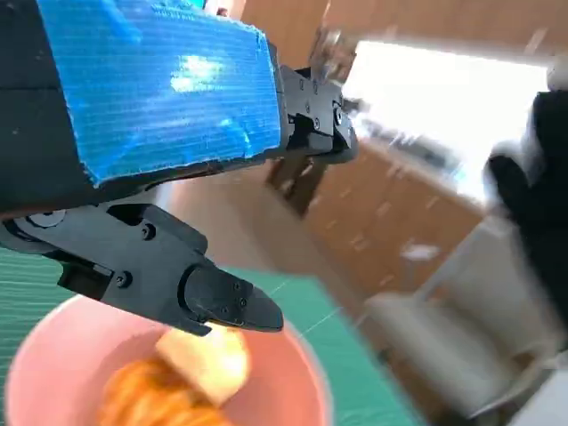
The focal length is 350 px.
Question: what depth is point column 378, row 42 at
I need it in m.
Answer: 2.63

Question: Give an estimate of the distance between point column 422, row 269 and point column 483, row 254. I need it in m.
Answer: 0.47

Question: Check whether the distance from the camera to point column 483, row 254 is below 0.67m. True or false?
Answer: false

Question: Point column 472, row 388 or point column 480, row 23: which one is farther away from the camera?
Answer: point column 480, row 23

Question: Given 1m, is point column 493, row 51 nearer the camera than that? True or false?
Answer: false

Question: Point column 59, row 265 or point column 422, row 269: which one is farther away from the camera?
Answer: point column 422, row 269

